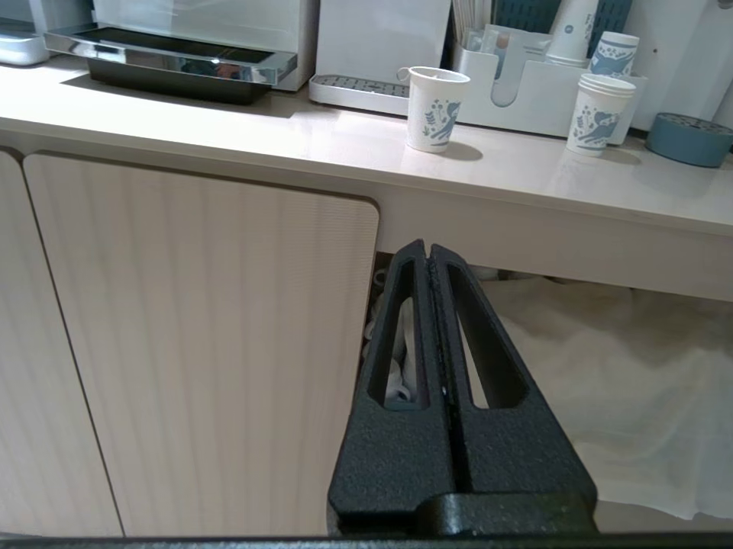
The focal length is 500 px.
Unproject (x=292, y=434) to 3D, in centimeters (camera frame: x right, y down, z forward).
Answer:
(-11.6, 25.1, 79.6)

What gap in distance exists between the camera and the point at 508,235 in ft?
1.940

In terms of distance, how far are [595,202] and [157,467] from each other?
80.0 cm

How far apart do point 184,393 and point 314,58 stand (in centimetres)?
55.4

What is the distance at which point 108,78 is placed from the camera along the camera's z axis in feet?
2.279

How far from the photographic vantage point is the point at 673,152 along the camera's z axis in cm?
76.1

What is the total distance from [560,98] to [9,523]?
4.176 ft

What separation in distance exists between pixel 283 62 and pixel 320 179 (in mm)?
217

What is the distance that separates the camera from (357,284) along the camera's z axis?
2.074ft

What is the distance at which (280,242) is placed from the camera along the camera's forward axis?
608 millimetres

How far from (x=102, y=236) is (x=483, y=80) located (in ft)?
1.811

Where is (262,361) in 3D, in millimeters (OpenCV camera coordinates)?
(-146, 123, 717)

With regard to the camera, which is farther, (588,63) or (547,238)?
(588,63)

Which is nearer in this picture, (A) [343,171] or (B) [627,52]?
(A) [343,171]

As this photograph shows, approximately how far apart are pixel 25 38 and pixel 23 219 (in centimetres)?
29.2

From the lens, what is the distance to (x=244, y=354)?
2.334ft

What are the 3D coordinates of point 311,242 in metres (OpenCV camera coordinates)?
(-0.064, -0.038, 0.605)

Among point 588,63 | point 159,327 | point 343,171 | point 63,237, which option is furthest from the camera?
point 588,63

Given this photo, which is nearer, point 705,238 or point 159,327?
point 705,238

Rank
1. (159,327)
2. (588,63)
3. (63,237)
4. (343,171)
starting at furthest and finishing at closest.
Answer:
(588,63), (159,327), (63,237), (343,171)

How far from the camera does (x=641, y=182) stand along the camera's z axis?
64.4cm

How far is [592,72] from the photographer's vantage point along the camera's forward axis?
29.41 inches

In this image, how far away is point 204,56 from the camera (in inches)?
26.15
